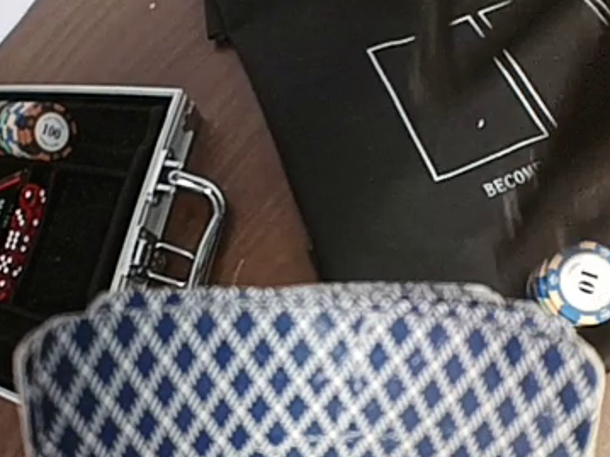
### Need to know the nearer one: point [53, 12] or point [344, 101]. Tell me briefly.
Depth-wise, of point [53, 12] and point [344, 101], the nearer is point [344, 101].

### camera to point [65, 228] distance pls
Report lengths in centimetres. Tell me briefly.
Point [65, 228] lies at roughly 35.3 cm from the camera.

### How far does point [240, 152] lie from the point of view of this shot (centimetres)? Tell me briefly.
From where the picture was taken, point [240, 152] is about 34.5 cm away.

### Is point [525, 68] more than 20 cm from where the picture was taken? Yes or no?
yes

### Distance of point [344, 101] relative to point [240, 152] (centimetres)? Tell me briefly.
Point [344, 101] lies at a distance from point [240, 152] of about 7.0 cm.

